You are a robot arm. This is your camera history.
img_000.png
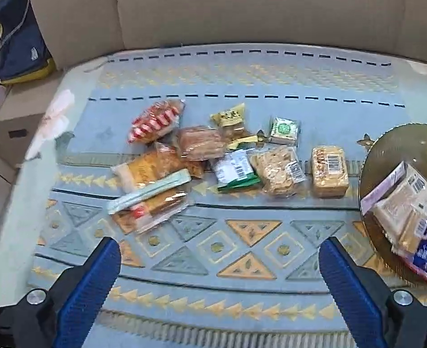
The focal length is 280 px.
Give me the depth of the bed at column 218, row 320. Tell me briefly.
About 13.8 inches from the camera.
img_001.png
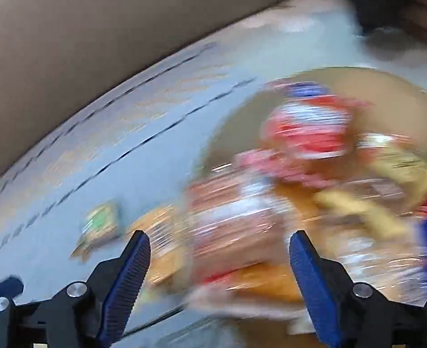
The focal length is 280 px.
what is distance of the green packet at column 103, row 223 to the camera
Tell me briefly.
Close to 12.2 inches.
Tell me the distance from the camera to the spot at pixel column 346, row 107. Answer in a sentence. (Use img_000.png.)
The depth is 18.9 inches.
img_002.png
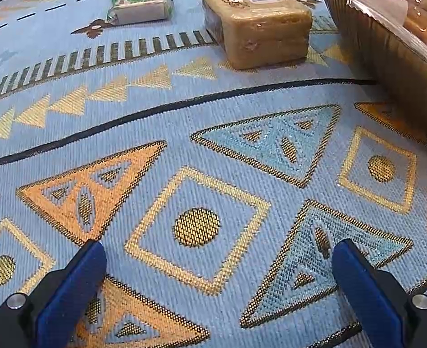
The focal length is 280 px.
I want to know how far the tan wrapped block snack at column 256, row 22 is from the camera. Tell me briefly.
About 6.0 inches.
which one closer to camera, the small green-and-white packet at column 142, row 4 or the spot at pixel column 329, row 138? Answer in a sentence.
The spot at pixel column 329, row 138 is the nearer one.
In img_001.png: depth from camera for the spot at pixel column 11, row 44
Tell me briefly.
Maybe 13.3 inches.
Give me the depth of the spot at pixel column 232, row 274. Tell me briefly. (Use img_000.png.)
Estimated at 15.0 inches.
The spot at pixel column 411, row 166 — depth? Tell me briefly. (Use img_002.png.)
Around 5.2 inches.
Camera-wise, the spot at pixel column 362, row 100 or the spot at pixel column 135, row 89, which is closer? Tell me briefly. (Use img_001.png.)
Closer: the spot at pixel column 362, row 100
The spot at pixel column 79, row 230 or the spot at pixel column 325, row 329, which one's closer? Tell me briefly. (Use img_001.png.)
The spot at pixel column 325, row 329, it seems.
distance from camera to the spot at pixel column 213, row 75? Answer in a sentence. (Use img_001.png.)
I'd estimate 15.7 inches.
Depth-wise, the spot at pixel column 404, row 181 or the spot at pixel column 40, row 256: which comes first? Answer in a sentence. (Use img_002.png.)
That would be the spot at pixel column 40, row 256.
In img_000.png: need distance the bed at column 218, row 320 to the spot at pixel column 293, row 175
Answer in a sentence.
My estimate is 9.3 inches.
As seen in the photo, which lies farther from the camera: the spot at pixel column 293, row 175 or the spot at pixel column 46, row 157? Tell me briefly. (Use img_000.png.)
The spot at pixel column 46, row 157, by depth.
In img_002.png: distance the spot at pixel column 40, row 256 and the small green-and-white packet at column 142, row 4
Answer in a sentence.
That's roughly 7.9 inches.
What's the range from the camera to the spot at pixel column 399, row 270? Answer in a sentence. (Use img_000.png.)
The spot at pixel column 399, row 270 sits about 12.6 inches away.
